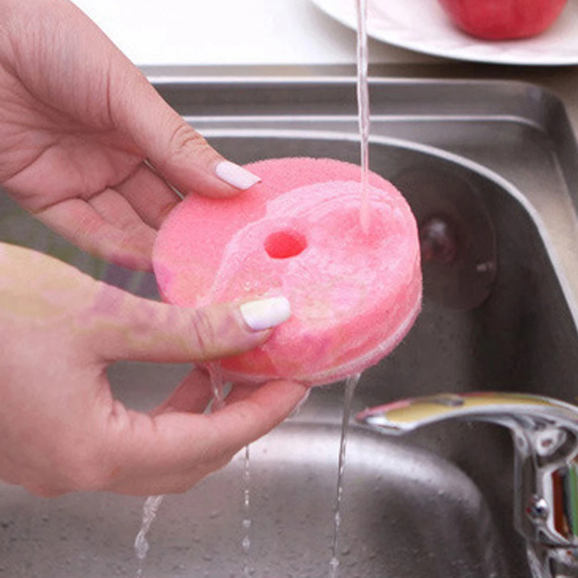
Q1. Actual length of the suction cup on sink wall, please. (in cm) Tell me briefly.
A1. Maybe 6.0 cm.

Q2. Please check if the round sponge at pixel x=300, y=266's width goes beyond 20 cm. True or false?
A2. false

Q3. Judging from the image, how far is the suction cup on sink wall at pixel x=452, y=236 from the round sponge at pixel x=300, y=266? (in cm) Answer in a sentence.
A3. They're about 13.5 cm apart.

Q4. Which is farther out, the round sponge at pixel x=300, y=266 or the suction cup on sink wall? Answer in a sentence.
A4. The suction cup on sink wall is deeper.

